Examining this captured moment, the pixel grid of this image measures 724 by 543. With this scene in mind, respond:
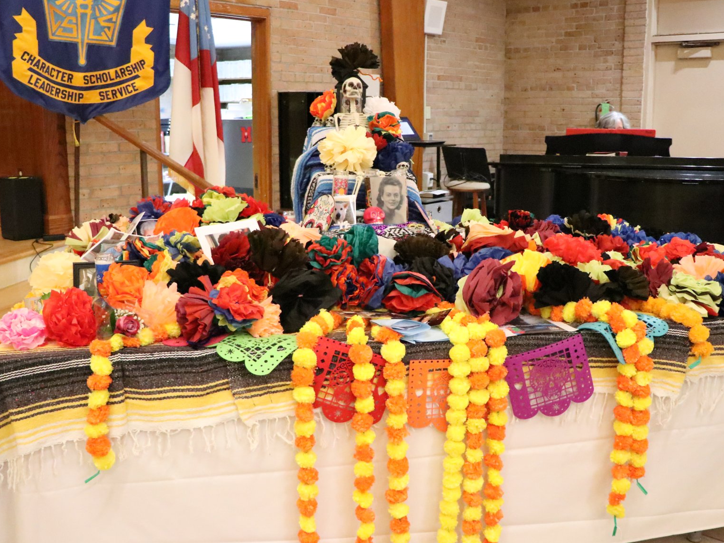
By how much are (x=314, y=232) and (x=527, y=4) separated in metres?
7.83

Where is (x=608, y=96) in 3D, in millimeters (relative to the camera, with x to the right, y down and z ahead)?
(2978, -2122, 8895)

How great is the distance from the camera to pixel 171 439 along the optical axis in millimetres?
2094

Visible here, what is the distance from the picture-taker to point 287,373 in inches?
82.6

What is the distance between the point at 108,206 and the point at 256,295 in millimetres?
3889

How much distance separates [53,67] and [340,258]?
10.3 ft

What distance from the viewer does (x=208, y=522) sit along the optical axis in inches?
85.4

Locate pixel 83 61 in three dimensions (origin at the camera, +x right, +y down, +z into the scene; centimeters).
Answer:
(-178, -134, 479)

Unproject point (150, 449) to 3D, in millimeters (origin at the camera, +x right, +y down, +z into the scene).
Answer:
(-597, 503, 2097)

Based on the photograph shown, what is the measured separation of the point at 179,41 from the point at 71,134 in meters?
1.03

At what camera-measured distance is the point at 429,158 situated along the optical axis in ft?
28.5

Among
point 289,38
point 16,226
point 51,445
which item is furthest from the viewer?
point 289,38

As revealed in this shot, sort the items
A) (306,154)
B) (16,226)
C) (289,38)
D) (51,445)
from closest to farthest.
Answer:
(51,445) → (306,154) → (16,226) → (289,38)

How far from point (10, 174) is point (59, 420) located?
3875 millimetres

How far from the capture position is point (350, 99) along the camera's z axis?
352 cm

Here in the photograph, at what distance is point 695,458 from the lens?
2.41 meters

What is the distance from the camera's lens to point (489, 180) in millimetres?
7764

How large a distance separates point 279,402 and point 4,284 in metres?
2.75

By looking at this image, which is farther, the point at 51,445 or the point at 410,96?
the point at 410,96

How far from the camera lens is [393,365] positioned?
2.07 meters

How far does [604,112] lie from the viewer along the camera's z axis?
28.6ft

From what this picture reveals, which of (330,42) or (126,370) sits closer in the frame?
(126,370)

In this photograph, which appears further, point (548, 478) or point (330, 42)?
point (330, 42)
